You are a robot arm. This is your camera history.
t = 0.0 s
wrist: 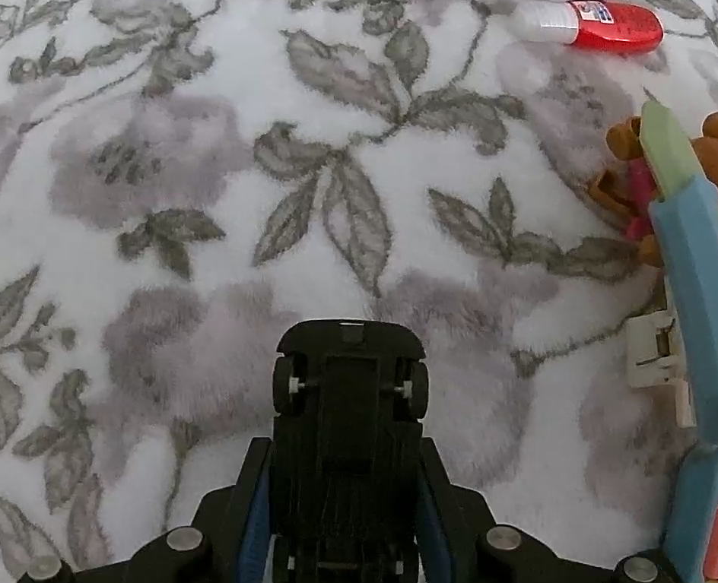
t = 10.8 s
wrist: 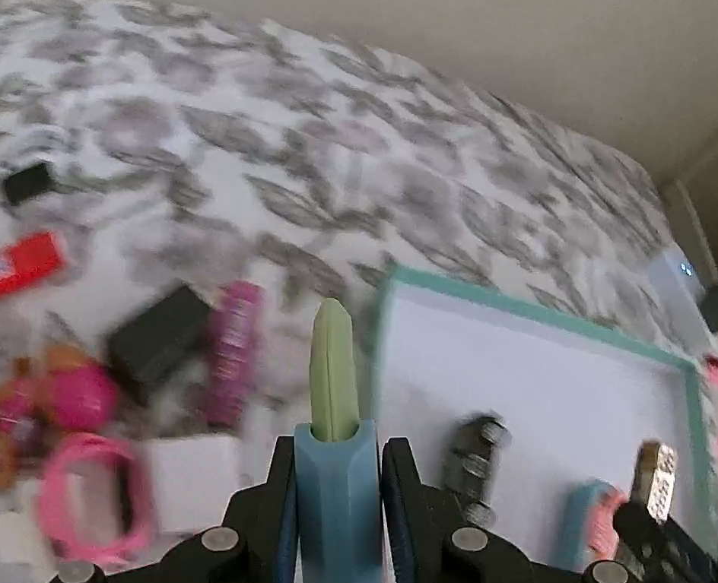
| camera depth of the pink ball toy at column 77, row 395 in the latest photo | 6.8 in. |
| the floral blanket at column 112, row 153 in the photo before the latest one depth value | 5.8 in. |
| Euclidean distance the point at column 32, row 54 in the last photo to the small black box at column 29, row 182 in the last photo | 7.3 in. |
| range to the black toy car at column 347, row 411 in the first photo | 3.9 in. |
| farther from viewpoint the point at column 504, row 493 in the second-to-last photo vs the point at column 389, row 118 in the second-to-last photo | The point at column 389, row 118 in the second-to-last photo. |
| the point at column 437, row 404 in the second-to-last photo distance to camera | 5.0 in. |
